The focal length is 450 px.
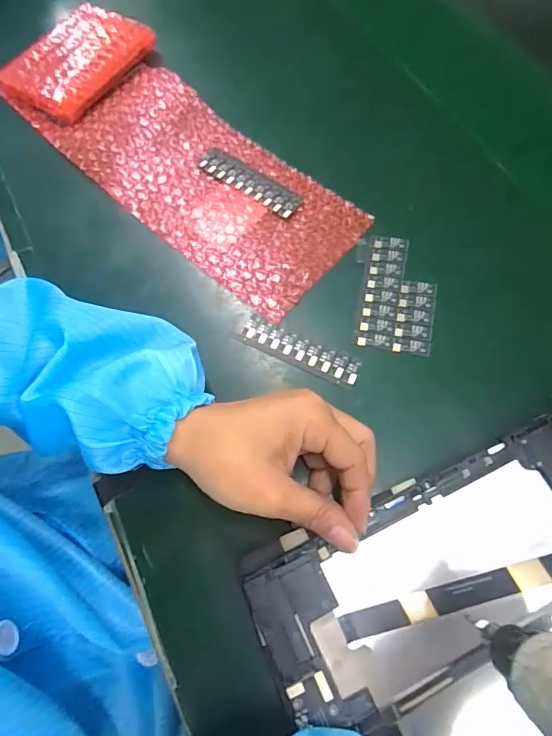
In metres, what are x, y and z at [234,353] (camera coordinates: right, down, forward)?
(-0.030, -0.010, 0.329)

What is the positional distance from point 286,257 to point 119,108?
21.1 cm

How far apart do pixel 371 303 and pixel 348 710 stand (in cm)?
24.6

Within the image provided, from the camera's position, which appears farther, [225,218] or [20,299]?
[225,218]

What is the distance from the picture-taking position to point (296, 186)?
37.3cm

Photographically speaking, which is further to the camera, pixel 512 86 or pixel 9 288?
pixel 512 86

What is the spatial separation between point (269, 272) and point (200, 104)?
177mm

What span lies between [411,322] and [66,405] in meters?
0.232

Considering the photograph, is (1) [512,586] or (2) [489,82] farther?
(2) [489,82]

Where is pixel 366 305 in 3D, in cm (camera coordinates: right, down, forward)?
(6.7, -4.6, 33.4)

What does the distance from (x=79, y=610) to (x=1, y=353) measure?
17.8 cm

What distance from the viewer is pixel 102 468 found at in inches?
9.53

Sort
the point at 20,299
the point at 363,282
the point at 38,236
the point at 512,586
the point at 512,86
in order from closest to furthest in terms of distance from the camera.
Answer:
the point at 512,586 < the point at 20,299 < the point at 363,282 < the point at 38,236 < the point at 512,86

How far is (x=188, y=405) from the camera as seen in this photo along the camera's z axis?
0.249 meters

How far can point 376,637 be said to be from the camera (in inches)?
9.50

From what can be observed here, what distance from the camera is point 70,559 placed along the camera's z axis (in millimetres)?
312

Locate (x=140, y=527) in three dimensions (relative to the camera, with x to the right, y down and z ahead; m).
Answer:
(-0.087, 0.103, 0.291)

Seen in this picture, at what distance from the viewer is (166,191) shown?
1.255 ft

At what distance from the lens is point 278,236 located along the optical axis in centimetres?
35.8

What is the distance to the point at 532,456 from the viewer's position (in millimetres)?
265

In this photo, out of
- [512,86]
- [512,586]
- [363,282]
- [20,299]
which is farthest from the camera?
[512,86]

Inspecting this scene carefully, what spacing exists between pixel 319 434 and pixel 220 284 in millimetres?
164

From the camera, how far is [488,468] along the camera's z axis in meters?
0.266
